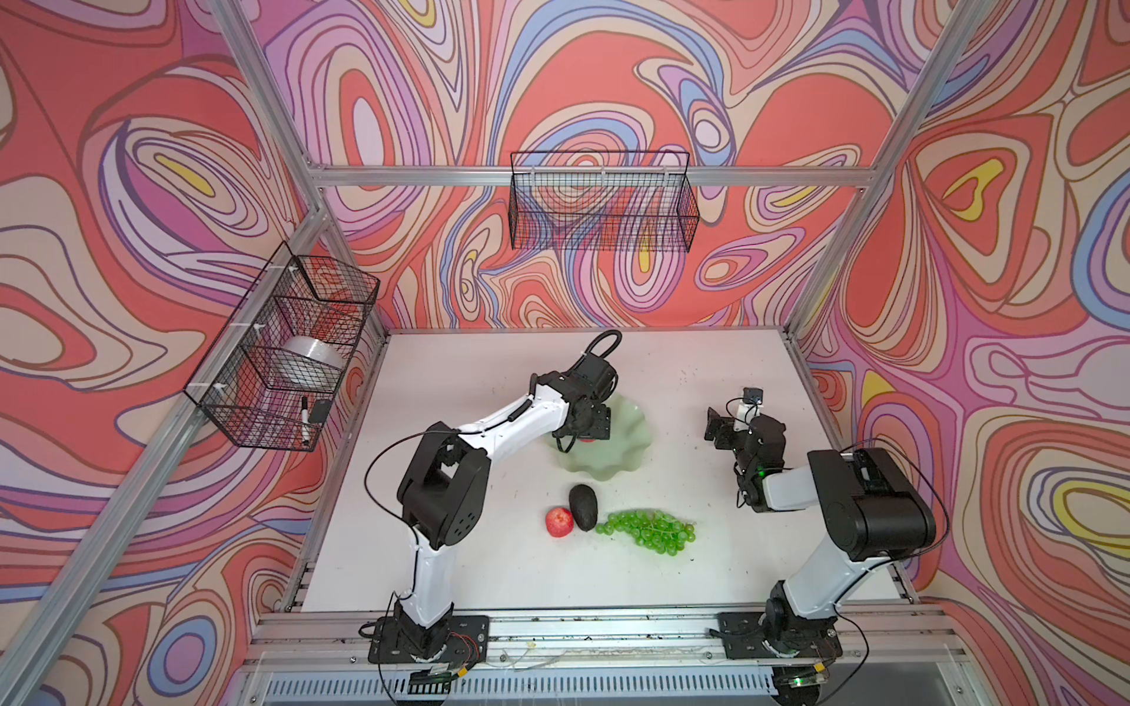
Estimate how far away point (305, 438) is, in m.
0.70
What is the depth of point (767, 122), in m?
0.87
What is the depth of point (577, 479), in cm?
92.5
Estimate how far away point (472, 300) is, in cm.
119.9
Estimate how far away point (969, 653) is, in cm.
73.5
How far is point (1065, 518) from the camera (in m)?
0.58
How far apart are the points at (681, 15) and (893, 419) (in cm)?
87.0
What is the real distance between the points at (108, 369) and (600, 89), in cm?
87.9
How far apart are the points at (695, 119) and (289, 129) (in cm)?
79.7
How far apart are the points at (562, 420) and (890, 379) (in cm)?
72.7
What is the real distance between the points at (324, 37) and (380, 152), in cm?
19.5
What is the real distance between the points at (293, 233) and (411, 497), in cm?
67.0
